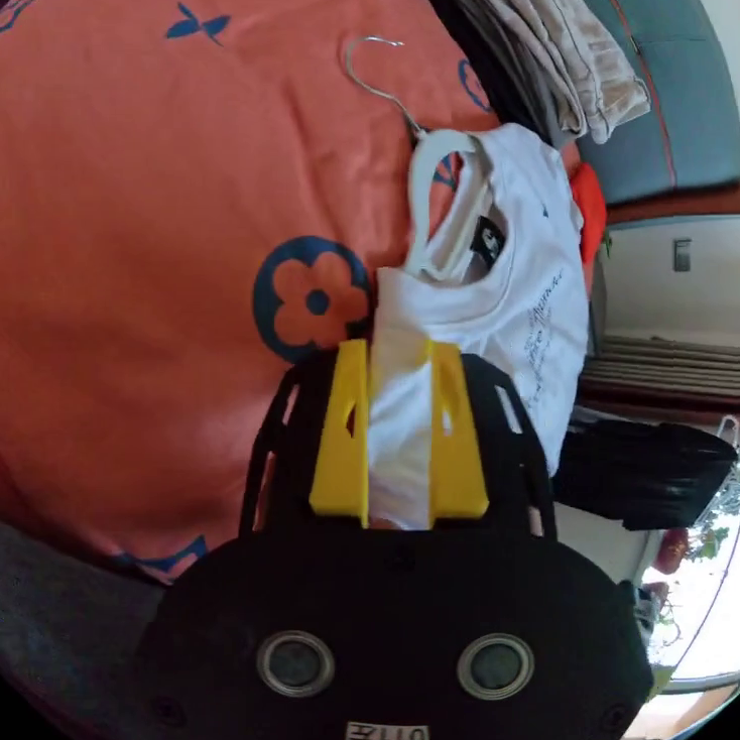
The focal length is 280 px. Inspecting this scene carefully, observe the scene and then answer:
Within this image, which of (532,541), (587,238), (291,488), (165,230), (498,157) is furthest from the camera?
(587,238)

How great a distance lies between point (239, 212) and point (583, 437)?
1.450m

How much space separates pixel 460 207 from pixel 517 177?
0.381 feet

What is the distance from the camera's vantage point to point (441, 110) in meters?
0.196

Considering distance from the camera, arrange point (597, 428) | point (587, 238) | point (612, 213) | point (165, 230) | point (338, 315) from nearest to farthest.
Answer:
point (165, 230) < point (338, 315) < point (587, 238) < point (612, 213) < point (597, 428)

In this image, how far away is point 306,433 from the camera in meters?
0.083

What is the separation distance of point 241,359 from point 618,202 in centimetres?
121.1

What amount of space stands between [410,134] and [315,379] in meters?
0.210

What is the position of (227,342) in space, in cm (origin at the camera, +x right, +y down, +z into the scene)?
(-6.5, -1.1, 12.0)

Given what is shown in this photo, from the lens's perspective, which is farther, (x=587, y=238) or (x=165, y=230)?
(x=587, y=238)

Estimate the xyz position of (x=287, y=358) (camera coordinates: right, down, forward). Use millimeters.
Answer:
(-41, -5, 137)

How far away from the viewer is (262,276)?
127 millimetres

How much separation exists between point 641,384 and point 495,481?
6.109ft

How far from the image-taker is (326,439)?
0.267 ft

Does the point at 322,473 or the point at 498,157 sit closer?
the point at 322,473

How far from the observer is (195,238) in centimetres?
10.7

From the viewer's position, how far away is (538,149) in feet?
0.867

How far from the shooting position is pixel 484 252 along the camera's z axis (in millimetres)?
198

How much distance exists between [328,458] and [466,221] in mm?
201

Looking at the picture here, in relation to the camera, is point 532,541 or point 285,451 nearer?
point 532,541

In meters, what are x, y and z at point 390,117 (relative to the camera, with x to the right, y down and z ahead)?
(0.013, -0.193, 0.163)

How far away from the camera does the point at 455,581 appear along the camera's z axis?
0.148 feet

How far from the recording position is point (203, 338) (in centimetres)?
11.3
